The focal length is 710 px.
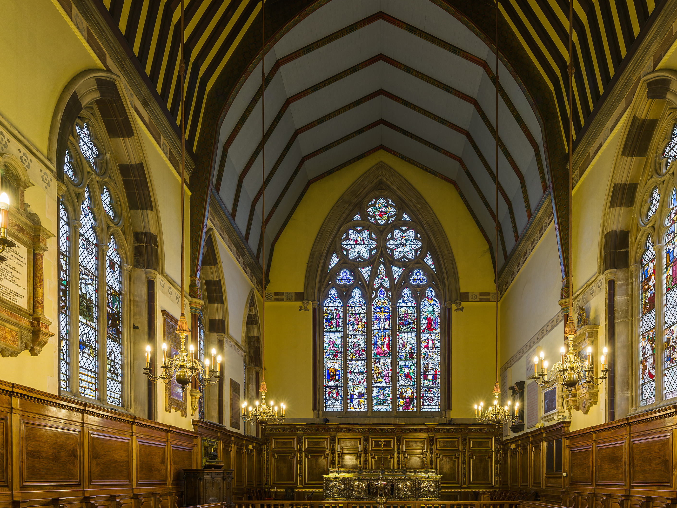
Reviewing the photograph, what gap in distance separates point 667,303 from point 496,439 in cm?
1017

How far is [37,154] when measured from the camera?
8506mm

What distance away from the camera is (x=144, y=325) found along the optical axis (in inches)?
474

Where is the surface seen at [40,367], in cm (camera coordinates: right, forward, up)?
(-342, 827, -132)

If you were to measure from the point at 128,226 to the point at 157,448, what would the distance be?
12.1ft

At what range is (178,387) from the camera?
1300 centimetres

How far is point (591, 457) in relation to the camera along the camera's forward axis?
11345mm

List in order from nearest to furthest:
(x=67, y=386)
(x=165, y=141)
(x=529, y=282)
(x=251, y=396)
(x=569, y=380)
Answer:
(x=569, y=380)
(x=67, y=386)
(x=165, y=141)
(x=529, y=282)
(x=251, y=396)

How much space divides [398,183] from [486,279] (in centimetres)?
395

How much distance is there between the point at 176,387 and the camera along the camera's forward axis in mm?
12863

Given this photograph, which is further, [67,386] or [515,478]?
[515,478]

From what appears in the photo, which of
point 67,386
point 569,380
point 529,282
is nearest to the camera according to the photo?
point 569,380

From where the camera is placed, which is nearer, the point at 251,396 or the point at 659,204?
the point at 659,204

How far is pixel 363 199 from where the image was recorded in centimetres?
2185

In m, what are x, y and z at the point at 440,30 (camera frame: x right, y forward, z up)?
(2.20, 15.56, 4.71)

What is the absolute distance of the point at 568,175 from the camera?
39.8 feet

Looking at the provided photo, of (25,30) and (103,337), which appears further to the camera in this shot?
(103,337)

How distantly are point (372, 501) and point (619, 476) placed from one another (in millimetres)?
6344

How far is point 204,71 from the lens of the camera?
13482mm

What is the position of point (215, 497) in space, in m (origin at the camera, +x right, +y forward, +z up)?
(-2.24, 12.72, -4.45)

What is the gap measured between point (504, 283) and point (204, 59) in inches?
424

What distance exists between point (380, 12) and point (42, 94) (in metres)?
9.12

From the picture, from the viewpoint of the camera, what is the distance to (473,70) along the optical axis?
16.0 meters
